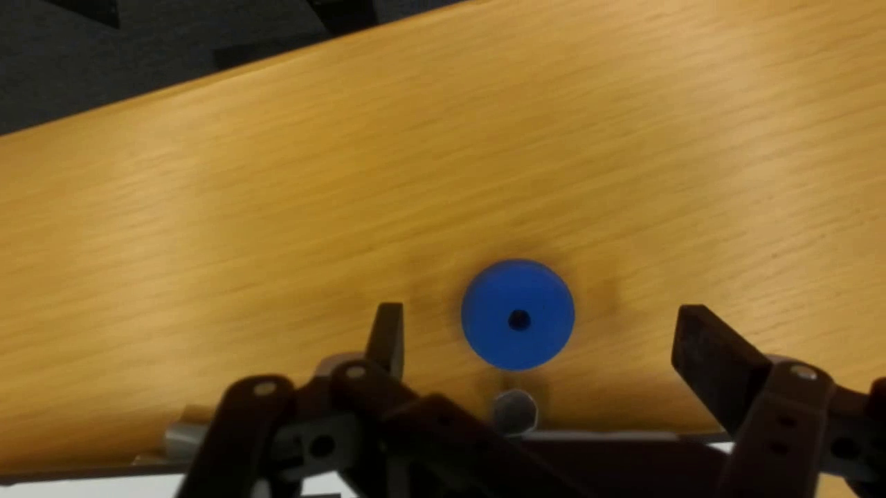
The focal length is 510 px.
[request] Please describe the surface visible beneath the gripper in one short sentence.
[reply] It is a smooth, light-brown tabletop with a visible wood grain.
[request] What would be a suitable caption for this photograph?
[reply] Gripper above a round blue object
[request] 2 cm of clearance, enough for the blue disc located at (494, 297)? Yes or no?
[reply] No.
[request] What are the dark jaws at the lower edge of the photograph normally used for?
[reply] Grasping and holding objects
